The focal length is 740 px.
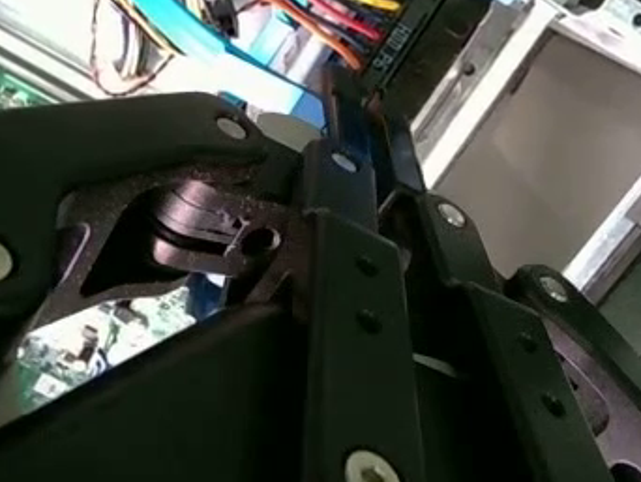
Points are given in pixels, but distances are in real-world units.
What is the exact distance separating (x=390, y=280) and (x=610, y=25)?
0.105m

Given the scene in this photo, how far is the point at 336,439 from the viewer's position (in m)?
0.069

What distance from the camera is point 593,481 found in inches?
3.13

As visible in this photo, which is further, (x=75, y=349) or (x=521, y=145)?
(x=75, y=349)

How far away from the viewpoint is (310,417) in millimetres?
71

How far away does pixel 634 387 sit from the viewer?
0.353 ft

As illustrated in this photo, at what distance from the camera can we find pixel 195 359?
0.262ft

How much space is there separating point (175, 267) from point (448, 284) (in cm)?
4.1

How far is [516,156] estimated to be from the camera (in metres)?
0.285

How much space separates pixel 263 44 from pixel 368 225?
5.82 inches

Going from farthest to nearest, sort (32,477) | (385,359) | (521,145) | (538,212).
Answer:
(521,145) → (538,212) → (385,359) → (32,477)

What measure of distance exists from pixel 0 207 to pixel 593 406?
0.278 ft

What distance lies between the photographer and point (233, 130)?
112 millimetres

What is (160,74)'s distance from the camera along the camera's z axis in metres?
0.314

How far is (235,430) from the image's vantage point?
0.245 feet

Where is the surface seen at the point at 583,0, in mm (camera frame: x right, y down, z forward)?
(60, -54, 164)

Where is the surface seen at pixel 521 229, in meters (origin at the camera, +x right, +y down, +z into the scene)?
(0.069, -0.004, 0.256)

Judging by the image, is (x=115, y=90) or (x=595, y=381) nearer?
(x=595, y=381)

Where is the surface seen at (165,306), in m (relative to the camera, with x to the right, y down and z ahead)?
(-0.073, 0.030, 0.354)

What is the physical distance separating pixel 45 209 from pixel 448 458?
52mm

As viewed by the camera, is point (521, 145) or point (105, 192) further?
point (521, 145)

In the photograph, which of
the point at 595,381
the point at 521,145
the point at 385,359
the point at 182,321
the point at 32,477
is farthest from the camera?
the point at 182,321

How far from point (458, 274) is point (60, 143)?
59 mm
